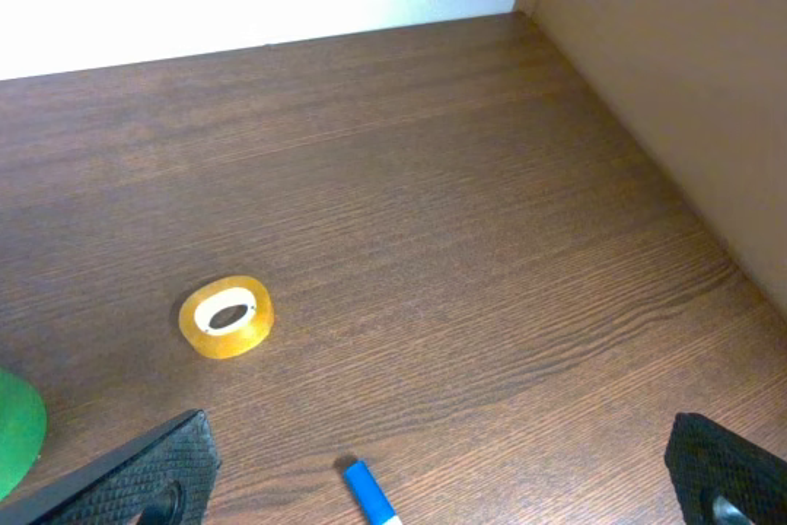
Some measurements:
**Question:** Would the fingertips move past the small yellow tape roll located at (223, 341) with the gripper advancing 40cm? Return a boolean.
**Answer:** true

**Question:** I'm trying to figure out the layout here. Is the green roll located at (13, 406) on the left or the right of the small yellow tape roll located at (223, 341) in the photo?
**Answer:** left

